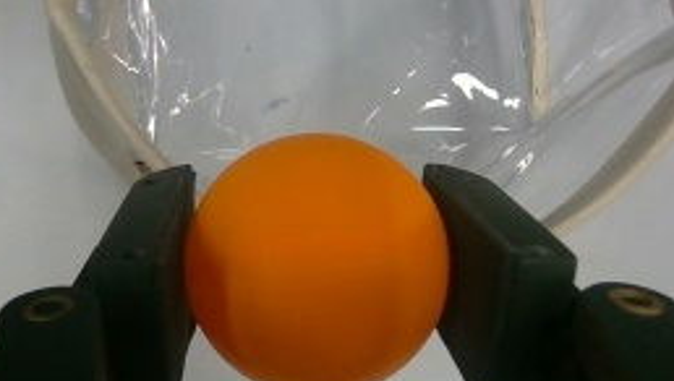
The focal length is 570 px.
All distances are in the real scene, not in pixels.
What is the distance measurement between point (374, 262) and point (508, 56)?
0.909 feet

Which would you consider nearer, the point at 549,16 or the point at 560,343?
the point at 560,343

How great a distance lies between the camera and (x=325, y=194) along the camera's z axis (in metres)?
0.09

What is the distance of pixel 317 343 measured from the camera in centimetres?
8.6

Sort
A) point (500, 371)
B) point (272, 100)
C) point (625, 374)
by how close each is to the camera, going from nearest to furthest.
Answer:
point (625, 374) → point (500, 371) → point (272, 100)

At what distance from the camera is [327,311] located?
0.09 m

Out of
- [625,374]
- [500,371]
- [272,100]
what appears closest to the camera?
[625,374]

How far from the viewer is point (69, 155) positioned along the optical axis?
1.045 feet

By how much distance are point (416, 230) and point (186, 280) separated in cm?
3.8

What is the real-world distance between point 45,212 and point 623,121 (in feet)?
1.09

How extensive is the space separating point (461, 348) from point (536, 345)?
0.046ft

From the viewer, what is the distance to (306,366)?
0.09 meters

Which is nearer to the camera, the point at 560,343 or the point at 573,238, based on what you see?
the point at 560,343

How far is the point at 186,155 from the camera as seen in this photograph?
0.32 meters

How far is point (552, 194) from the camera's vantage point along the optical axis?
1.095 ft

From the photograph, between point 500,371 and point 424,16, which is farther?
point 424,16

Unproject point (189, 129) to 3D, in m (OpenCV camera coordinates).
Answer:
(-0.086, -0.036, 0.324)

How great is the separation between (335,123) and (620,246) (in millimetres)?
172

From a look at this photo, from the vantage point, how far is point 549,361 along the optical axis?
0.08 metres

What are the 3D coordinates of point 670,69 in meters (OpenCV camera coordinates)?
(0.183, -0.067, 0.343)

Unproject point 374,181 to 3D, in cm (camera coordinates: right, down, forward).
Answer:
(0.6, -0.1, 9.4)

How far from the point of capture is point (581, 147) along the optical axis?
33.6 cm

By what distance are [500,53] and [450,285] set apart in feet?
0.87
